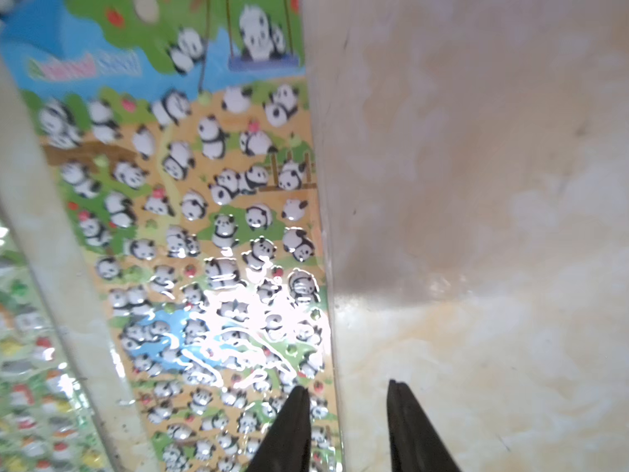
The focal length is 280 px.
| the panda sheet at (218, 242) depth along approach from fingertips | 0.037 m. |
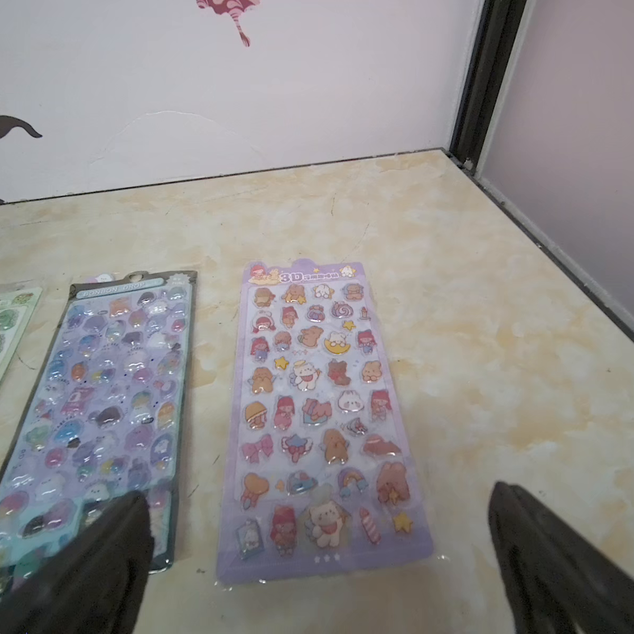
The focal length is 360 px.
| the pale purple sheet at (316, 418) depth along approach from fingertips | 0.092 m. |
